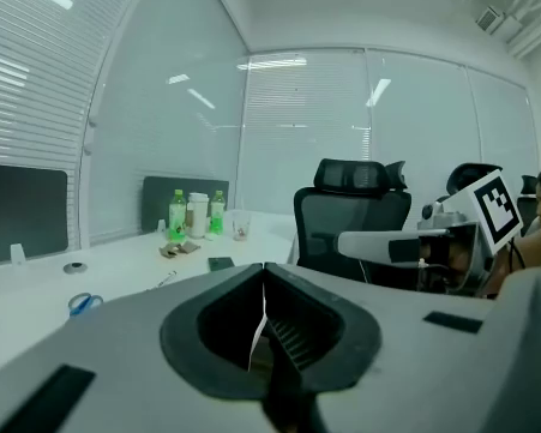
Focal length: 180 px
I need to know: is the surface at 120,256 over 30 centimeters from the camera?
Yes.

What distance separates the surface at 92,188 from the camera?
The camera is 44.7 centimeters from the surface at 92,188.

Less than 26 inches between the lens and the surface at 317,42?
No.

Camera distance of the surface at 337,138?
Roughly 138.4 centimeters.

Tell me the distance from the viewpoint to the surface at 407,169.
Its depth is about 131.2 centimeters.

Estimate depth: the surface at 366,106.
The camera is 128.1 centimeters from the surface at 366,106.

